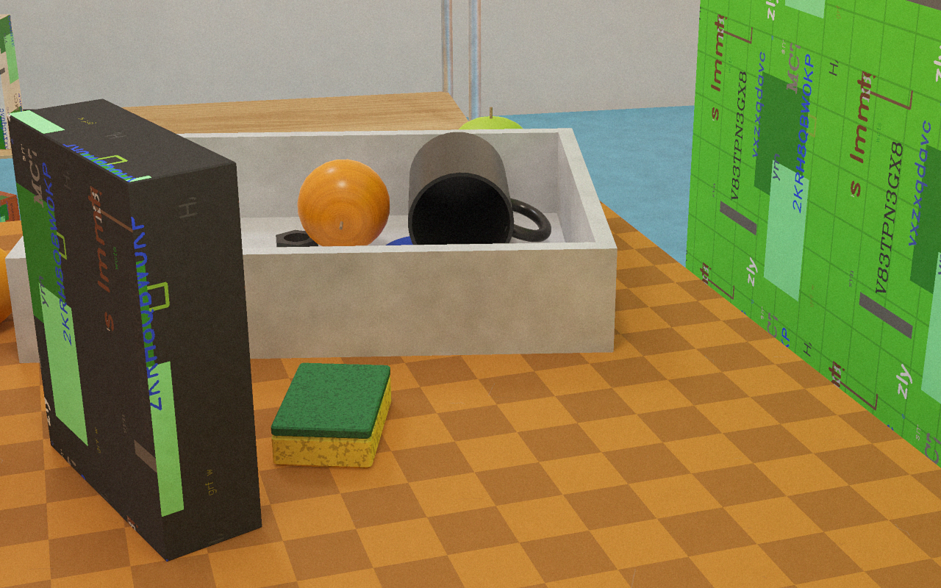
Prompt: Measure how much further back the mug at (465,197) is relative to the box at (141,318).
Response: The gap is 501 millimeters.

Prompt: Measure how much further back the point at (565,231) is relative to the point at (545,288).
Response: The gap is 208 millimeters.

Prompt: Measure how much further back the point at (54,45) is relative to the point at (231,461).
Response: The gap is 3598 millimeters.

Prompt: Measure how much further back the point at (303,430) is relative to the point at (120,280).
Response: The gap is 122 millimeters.

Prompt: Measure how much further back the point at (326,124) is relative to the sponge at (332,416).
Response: The gap is 1542 millimeters.

